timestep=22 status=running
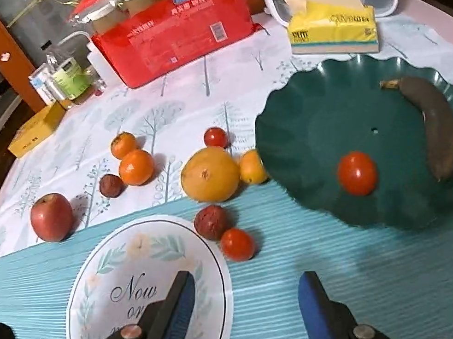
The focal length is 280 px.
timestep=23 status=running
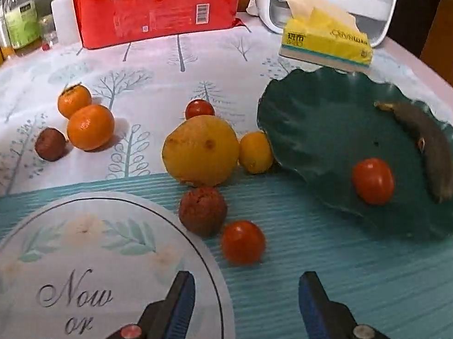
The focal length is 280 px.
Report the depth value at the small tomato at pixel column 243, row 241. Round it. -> Estimated at 6 inches.
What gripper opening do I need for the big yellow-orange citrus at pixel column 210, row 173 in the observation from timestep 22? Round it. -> Around 2 inches, I'd say.
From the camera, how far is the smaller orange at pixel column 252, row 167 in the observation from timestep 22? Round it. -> Roughly 10 inches.
